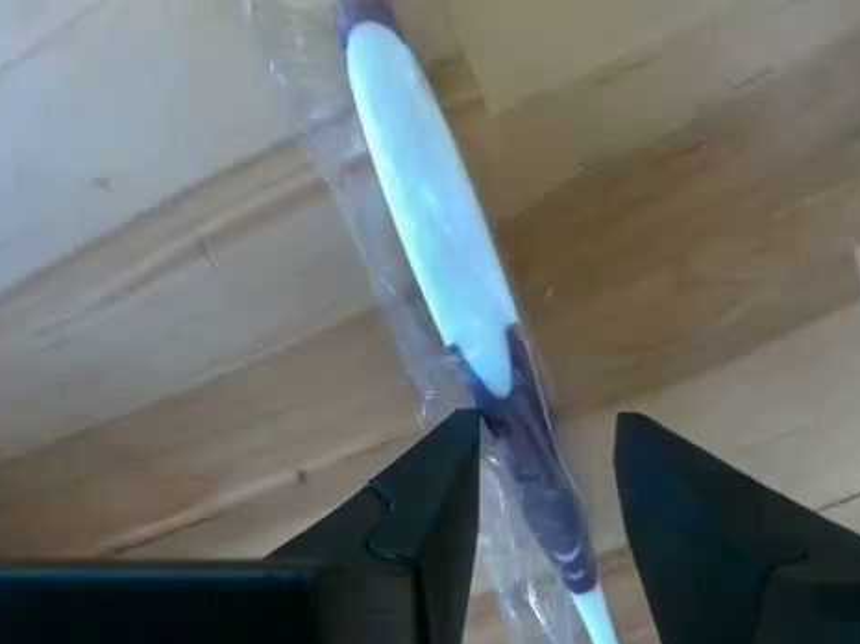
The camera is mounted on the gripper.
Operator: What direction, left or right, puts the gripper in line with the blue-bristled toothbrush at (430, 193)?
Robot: left
